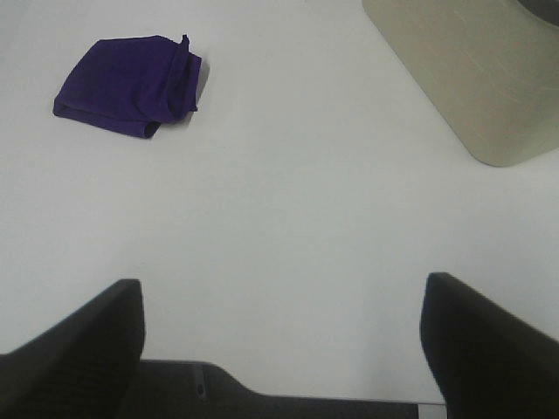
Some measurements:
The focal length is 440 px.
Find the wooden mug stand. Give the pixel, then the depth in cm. Wooden mug stand not found
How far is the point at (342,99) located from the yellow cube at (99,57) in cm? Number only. No yellow cube in view
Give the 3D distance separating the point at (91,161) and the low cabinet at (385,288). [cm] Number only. Can't see any low cabinet
